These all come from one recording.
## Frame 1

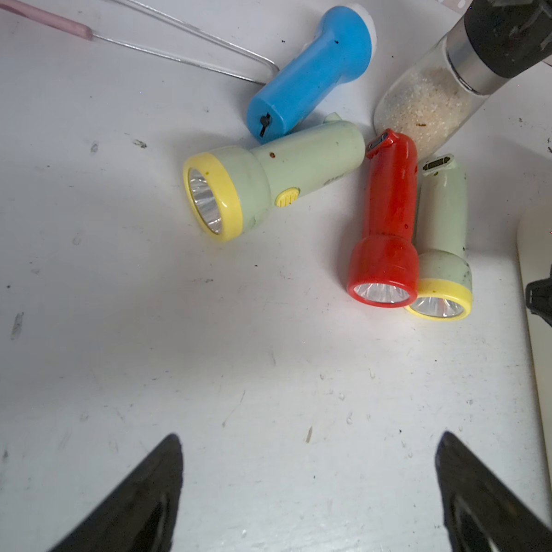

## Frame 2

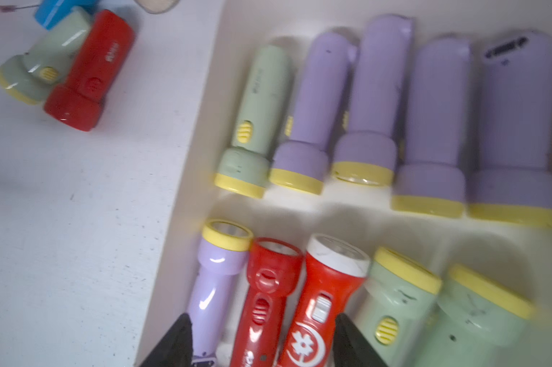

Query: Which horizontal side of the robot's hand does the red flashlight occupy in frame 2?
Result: left
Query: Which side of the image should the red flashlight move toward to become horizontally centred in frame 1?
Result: left
